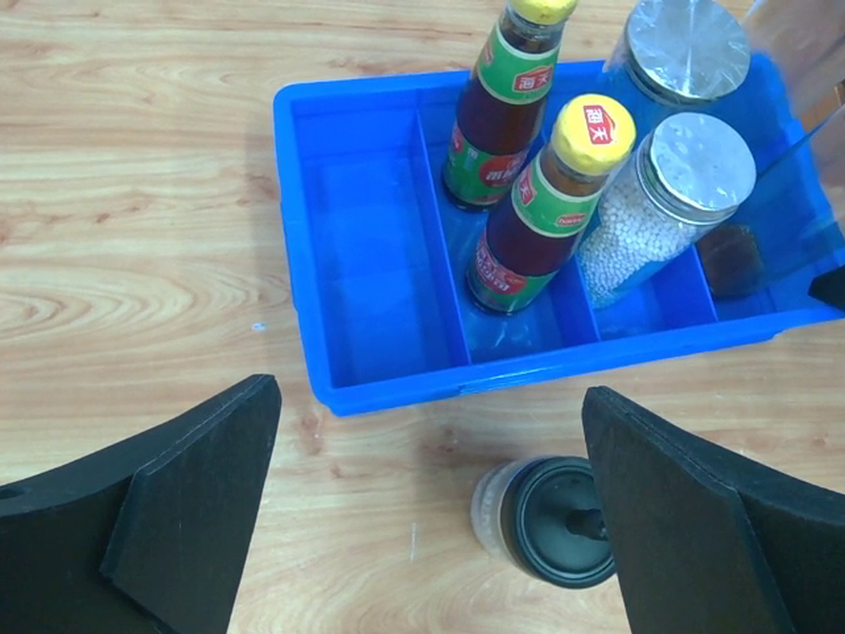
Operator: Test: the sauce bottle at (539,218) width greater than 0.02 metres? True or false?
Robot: True.
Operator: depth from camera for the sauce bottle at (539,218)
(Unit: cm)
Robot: The distance from the camera to the sauce bottle at (539,218) is 27.8 centimetres.
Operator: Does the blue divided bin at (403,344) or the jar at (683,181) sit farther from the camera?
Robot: Comparing the blue divided bin at (403,344) with the jar at (683,181), the object at greater depth is the blue divided bin.
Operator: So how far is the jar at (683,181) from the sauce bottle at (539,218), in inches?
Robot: Measured point to point, the jar at (683,181) and the sauce bottle at (539,218) are 2.8 inches apart.
